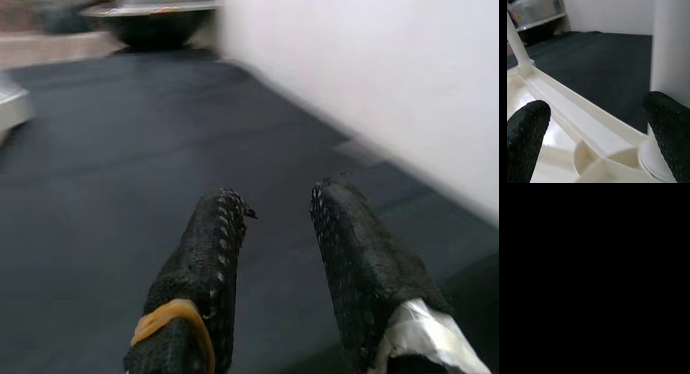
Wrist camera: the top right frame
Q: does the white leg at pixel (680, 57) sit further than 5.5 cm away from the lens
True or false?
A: true
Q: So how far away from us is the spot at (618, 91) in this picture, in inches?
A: Approximately 12.6 in.
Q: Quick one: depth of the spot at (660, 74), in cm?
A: Roughly 9.9 cm from the viewpoint.
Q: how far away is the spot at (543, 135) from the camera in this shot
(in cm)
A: The camera is 8.9 cm from the spot at (543, 135).
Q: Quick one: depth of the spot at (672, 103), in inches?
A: The camera is 3.2 in from the spot at (672, 103).
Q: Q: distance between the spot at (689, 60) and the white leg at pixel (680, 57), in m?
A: I'd say 0.005 m.
